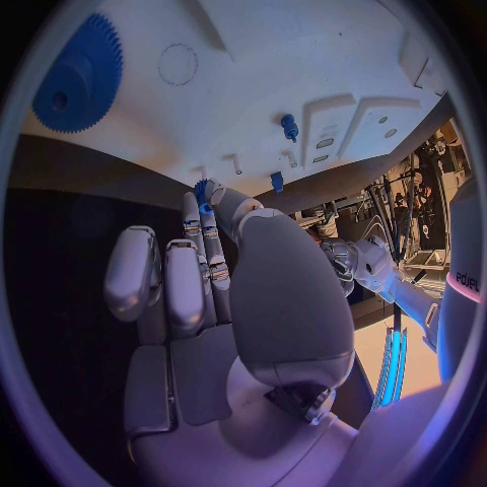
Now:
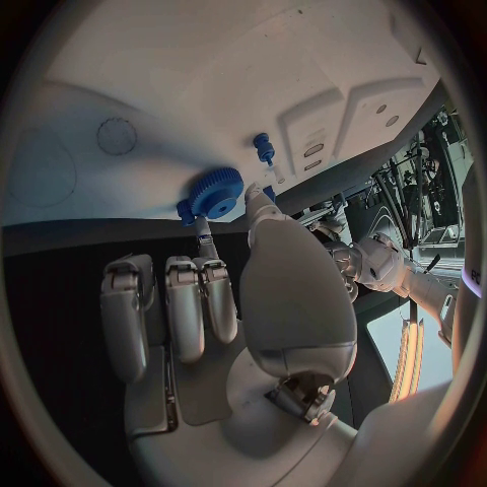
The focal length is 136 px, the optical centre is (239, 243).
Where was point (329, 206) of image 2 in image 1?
[320, 215]
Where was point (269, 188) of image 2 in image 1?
[278, 174]
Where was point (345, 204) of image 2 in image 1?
[336, 215]
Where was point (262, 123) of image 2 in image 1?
[292, 106]
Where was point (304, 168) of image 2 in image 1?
[313, 160]
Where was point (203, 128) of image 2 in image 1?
[249, 92]
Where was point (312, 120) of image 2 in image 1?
[330, 114]
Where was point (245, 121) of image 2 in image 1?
[280, 99]
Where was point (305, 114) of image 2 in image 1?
[326, 108]
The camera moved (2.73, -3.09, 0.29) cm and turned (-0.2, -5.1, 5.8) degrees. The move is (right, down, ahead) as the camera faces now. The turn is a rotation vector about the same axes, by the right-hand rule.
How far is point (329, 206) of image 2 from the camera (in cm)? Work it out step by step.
Match in image 1: (320, 215)
Lens distortion: too large to triangulate
Estimated depth ~ 136.3 cm
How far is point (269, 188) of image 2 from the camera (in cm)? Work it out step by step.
Match in image 1: (278, 174)
Lens distortion: too large to triangulate
Estimated depth ~ 19.3 cm
